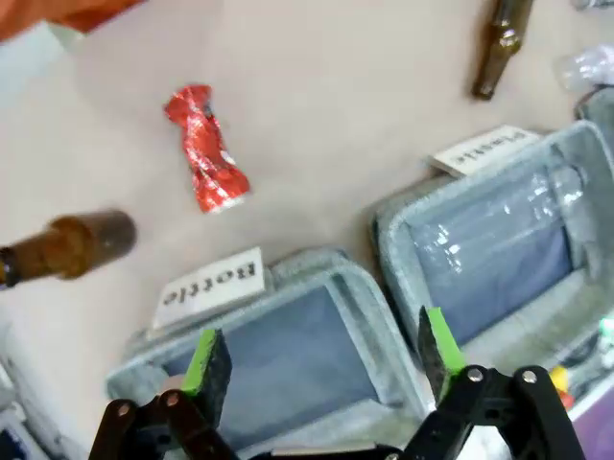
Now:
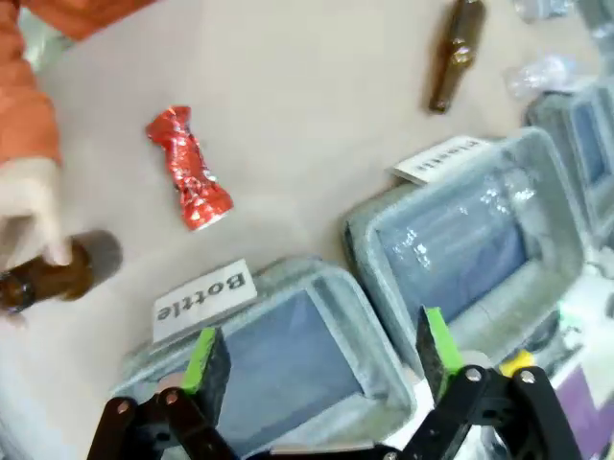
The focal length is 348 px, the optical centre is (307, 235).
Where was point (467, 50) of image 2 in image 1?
[514, 34]
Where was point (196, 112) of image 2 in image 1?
[217, 91]
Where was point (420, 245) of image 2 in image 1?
[454, 246]
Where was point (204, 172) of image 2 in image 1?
[222, 153]
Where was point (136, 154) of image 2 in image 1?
[154, 133]
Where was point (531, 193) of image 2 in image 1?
[579, 194]
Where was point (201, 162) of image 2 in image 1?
[219, 143]
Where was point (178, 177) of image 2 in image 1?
[193, 159]
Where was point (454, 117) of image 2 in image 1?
[500, 105]
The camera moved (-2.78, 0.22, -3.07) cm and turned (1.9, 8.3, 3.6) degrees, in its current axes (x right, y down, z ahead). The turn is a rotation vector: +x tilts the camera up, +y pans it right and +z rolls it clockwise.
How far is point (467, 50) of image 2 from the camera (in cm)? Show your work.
In image 1: (514, 34)
Lens distortion: too large to triangulate
Depth by eye ≈ 36.8 cm
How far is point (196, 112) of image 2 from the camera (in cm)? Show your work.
In image 1: (217, 91)
Lens distortion: too large to triangulate
Depth by eye ≈ 34.4 cm
